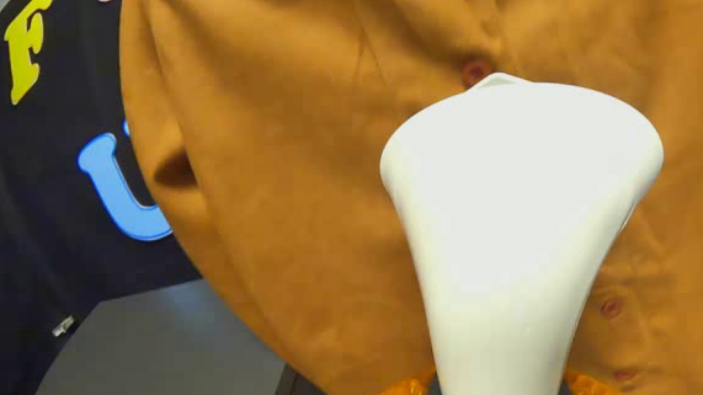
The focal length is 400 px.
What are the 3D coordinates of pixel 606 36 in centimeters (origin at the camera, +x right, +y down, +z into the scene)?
(12.4, -10.0, 16.3)

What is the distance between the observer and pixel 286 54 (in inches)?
8.42

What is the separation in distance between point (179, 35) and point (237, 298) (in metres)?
0.194

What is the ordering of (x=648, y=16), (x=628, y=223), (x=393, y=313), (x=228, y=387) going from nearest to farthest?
(x=648, y=16) < (x=628, y=223) < (x=393, y=313) < (x=228, y=387)

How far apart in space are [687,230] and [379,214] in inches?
7.39

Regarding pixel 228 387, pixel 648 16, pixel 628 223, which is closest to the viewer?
pixel 648 16

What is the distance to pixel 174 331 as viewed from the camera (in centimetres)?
38.6

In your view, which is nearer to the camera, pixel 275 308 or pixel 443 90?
pixel 443 90

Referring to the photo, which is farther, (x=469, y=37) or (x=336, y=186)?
(x=336, y=186)

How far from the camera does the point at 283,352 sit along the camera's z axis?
0.261m

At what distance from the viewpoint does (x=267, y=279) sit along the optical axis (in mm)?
246

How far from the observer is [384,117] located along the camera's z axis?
0.212m

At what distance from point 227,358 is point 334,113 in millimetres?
245

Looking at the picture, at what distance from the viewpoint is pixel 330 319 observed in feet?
0.807

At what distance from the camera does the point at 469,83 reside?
0.636 feet

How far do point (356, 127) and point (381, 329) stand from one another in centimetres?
14.1

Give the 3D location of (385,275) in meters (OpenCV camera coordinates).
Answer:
(0.019, 0.053, 0.238)

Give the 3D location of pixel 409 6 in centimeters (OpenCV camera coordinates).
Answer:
(2.2, -11.3, 18.8)

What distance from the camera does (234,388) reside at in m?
0.272

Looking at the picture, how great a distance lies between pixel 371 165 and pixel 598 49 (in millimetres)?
143

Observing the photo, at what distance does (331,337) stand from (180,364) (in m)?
0.193

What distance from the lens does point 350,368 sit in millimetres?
252

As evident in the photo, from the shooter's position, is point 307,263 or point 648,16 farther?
point 307,263
